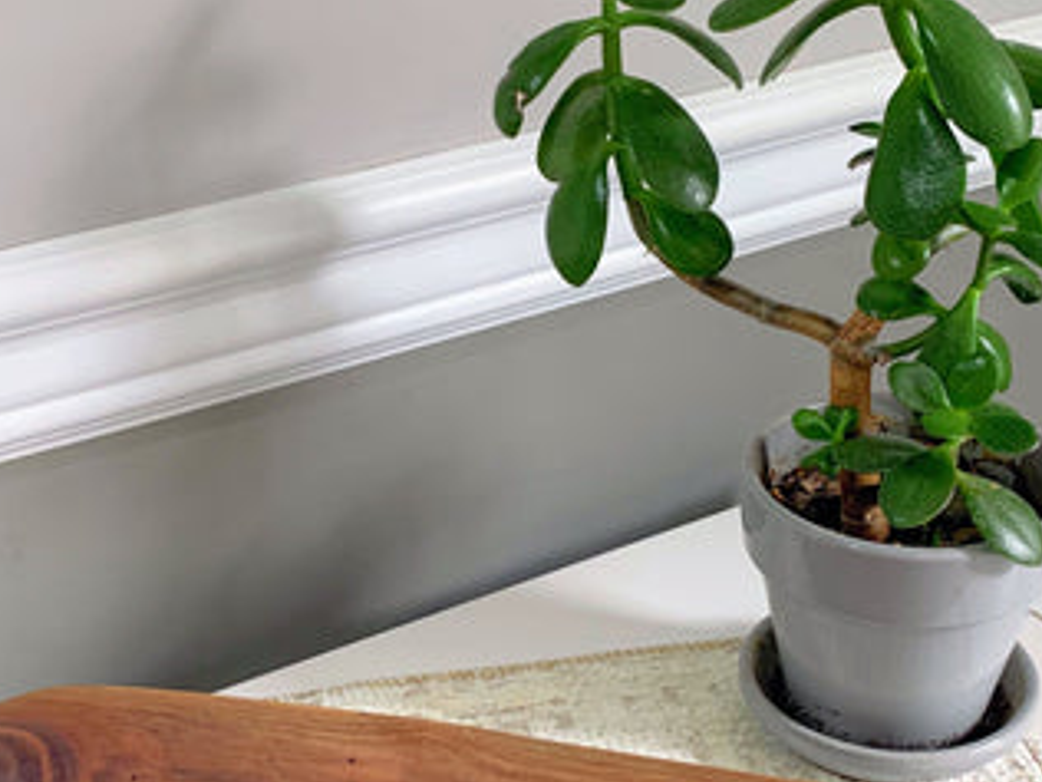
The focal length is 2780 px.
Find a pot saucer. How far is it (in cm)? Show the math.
Location: (885, 757)
Endpoints: (750, 711), (1023, 734)
Apparent size = √((1023 − 750)² + (734 − 711)²) = 274 px
Actual size ≈ 10.4 cm
Depth = focal length × actual size / apparent size = 2780 × 10.4 / 274 = 105.5 cm
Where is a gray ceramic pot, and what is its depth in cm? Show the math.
Location: (895, 612)
Endpoints: (773, 605), (1027, 615)
Apparent size = √((1027 − 773)² + (615 − 605)²) = 254 px
Actual size ≈ 9.3 cm
Depth = focal length × actual size / apparent size = 2780 × 9.3 / 254 = 101.8 cm
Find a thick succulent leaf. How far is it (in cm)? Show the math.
Location: (915, 166)
Endpoints: (911, 239), (915, 70)
Apparent size = √((915 − 911)² + (239 − 70)²) = 169 px
Actual size ≈ 5.5 cm
Depth = focal length × actual size / apparent size = 2780 × 5.5 / 169 = 90.5 cm
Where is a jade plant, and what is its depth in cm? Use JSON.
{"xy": [911, 160], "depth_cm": 90.0}
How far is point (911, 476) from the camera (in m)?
0.949
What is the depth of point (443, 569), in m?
1.199
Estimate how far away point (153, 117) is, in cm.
102.1
